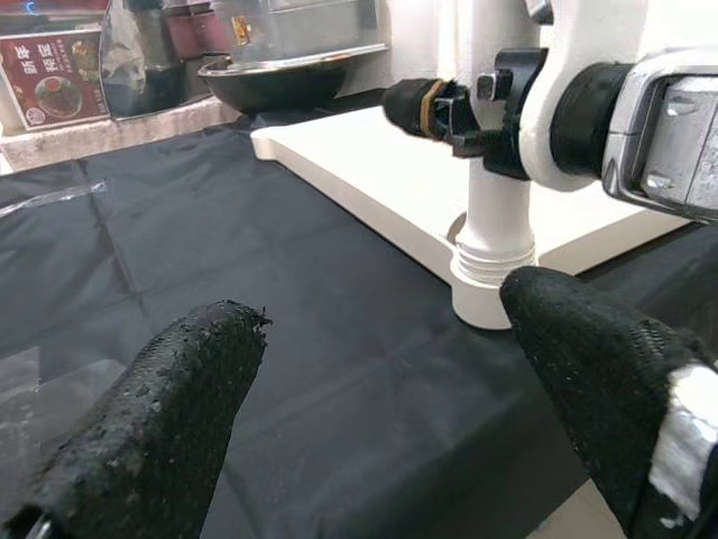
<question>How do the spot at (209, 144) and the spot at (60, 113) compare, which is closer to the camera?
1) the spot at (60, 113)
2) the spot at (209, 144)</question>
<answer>2</answer>
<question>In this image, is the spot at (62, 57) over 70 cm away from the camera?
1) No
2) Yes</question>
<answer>2</answer>
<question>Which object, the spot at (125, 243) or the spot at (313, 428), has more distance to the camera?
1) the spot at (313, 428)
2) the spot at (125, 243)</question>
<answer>2</answer>
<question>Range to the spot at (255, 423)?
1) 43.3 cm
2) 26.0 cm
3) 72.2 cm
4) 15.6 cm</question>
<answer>2</answer>
